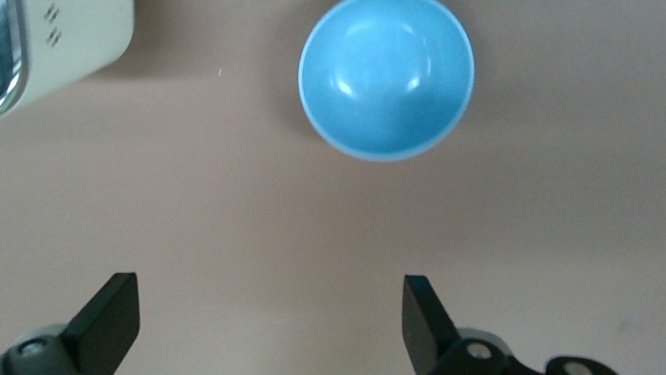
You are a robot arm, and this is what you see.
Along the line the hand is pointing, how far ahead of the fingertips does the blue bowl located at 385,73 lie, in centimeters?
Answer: Close to 23.1 centimeters.
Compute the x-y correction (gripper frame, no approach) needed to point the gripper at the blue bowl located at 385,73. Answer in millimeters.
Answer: Move 85 millimeters to the right and 92 millimeters up.
